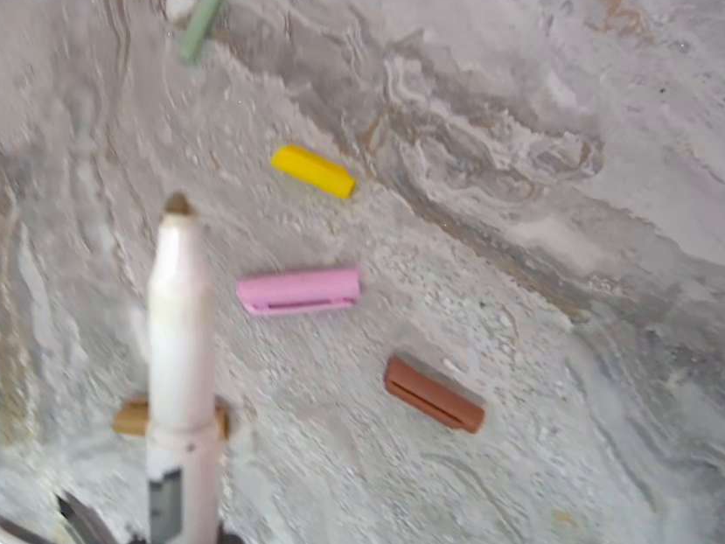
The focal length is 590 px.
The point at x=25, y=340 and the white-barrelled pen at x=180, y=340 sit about 0.267 meters from each other.
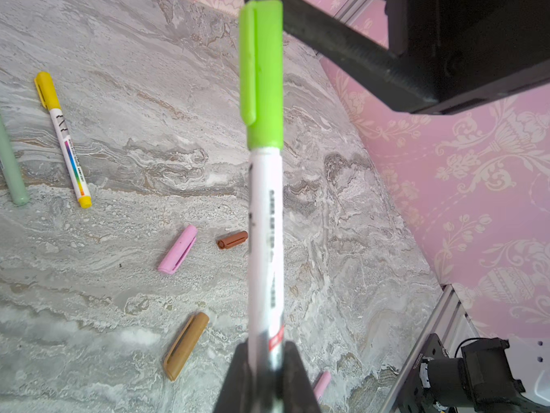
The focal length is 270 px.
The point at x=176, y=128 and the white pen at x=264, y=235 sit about 0.330 meters from each other.
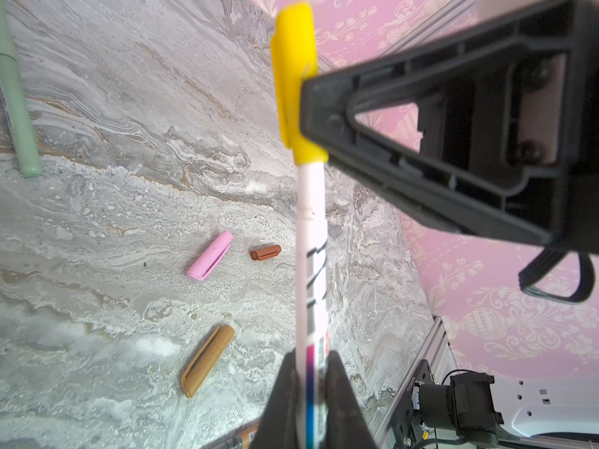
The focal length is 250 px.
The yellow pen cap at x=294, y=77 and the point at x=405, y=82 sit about 0.033 meters from each other.
